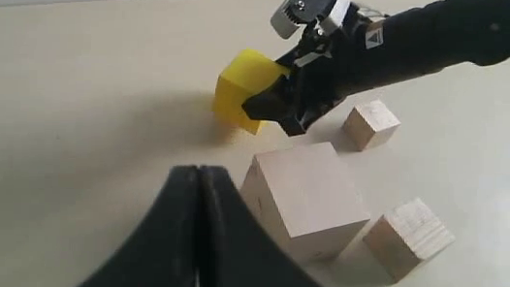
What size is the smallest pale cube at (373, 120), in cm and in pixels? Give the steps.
Physical size ≈ 5.3 cm
Opposite edges: (352, 139), (387, 109)
Apparent size = √((387 - 352)² + (139 - 109)²) = 46 px
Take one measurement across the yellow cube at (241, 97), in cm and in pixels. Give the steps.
Physical size ≈ 8.7 cm
Opposite edges: (229, 123), (263, 55)
Apparent size = √((263 - 229)² + (123 - 55)²) = 76 px
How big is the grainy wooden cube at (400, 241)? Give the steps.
Physical size ≈ 6.9 cm
Opposite edges: (377, 259), (435, 215)
Apparent size = √((435 - 377)² + (259 - 215)²) = 73 px
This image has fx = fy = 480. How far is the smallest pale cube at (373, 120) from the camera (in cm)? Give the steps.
Distance = focal length · physical size / apparent size = 480 · 5.3 / 46 = 55.3 cm
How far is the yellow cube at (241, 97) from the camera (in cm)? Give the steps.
Distance = focal length · physical size / apparent size = 480 · 8.7 / 76 = 54.9 cm
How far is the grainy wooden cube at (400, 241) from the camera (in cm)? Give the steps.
Distance = focal length · physical size / apparent size = 480 · 6.9 / 73 = 45.4 cm
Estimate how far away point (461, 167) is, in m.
0.564
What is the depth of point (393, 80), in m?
0.379
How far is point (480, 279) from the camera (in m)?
0.469
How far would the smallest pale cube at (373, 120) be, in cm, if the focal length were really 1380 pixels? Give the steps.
Distance = focal length · physical size / apparent size = 1380 · 5.3 / 46 = 159.0 cm
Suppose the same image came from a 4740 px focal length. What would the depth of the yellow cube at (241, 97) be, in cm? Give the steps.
Distance = focal length · physical size / apparent size = 4740 · 8.7 / 76 = 542.6 cm
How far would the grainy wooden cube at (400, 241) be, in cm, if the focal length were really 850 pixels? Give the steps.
Distance = focal length · physical size / apparent size = 850 · 6.9 / 73 = 80.3 cm
